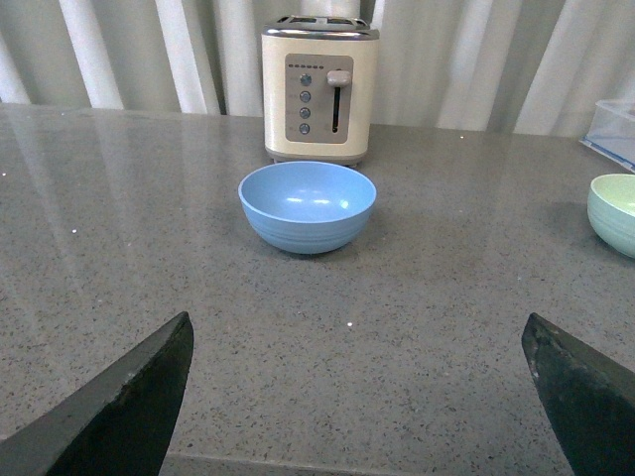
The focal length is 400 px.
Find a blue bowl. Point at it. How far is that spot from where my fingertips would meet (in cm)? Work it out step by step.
Where the fingertips would meet: pixel (351, 327), depth ≈ 10.2 cm
Blue bowl: pixel (308, 206), depth ≈ 44.9 cm
Forward = object depth − fingertip depth = 44.9 − 10.2 = 34.7 cm
Right of the fingertips ≈ -1.9 cm
Down from the fingertips ≈ -6.4 cm
Distance = √(forward² + right² + down²) = √(34.7² + (-1.9)² + (-6.4)²) = 35.3 cm
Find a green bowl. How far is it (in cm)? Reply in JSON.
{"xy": [613, 213], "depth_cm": 37.9}
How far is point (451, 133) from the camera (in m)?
0.765
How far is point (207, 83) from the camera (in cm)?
76.3
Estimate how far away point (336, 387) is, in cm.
25.9
